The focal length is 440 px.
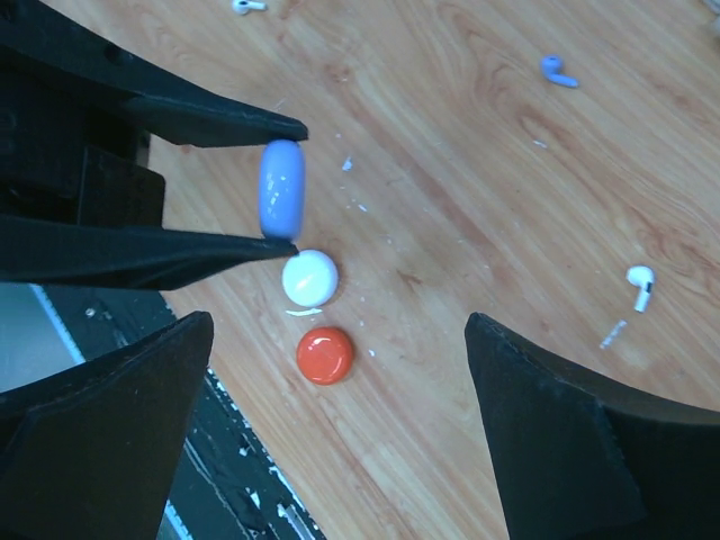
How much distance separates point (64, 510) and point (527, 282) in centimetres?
32.7

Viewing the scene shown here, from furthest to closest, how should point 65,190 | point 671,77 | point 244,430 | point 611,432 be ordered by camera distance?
point 244,430 → point 671,77 → point 65,190 → point 611,432

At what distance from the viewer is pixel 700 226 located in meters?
0.312

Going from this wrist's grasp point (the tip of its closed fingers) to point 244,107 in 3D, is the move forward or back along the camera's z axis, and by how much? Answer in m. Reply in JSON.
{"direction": "forward", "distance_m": 0.039}

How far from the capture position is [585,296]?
13.06 inches

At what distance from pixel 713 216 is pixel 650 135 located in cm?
7.3

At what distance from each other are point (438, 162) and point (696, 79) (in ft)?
0.634

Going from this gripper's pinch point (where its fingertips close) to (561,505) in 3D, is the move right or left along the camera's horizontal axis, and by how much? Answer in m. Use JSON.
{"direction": "right", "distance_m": 0.045}

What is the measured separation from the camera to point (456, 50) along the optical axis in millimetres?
366

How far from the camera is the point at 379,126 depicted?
383mm

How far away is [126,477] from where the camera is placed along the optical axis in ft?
0.309

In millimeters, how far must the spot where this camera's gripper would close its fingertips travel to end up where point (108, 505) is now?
81

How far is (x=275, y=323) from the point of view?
404mm

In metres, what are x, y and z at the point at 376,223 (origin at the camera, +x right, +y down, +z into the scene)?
(0.017, -0.038, 0.380)

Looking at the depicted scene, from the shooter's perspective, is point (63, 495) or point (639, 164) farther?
point (639, 164)

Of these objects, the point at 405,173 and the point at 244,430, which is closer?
the point at 405,173

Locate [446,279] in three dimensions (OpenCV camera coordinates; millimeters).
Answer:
(74, 10, 361)

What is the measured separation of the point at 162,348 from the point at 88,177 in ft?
0.370

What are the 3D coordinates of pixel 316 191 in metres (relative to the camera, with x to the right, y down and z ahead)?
(-0.036, -0.068, 0.397)

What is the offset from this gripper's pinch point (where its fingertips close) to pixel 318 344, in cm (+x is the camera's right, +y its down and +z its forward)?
(-2.5, 4.6, 21.9)

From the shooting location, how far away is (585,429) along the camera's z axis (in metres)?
0.073

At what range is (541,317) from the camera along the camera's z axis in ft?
1.115

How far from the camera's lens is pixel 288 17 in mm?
412

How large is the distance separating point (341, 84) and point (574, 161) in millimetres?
208

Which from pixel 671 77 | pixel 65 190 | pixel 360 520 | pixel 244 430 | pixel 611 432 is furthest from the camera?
pixel 244 430

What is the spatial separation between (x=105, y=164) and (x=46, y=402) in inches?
5.80

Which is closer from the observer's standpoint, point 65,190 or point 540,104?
point 65,190
